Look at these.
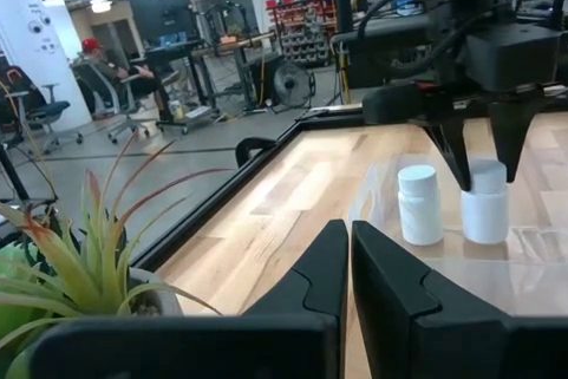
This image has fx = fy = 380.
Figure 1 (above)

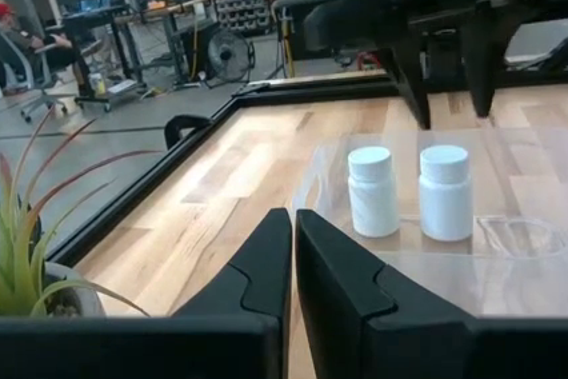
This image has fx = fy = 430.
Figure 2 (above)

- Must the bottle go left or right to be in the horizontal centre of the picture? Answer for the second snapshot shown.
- Left.
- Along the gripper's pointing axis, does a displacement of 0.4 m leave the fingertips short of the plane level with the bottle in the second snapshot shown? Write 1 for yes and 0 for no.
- 0
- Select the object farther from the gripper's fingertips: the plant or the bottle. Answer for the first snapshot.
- The bottle.
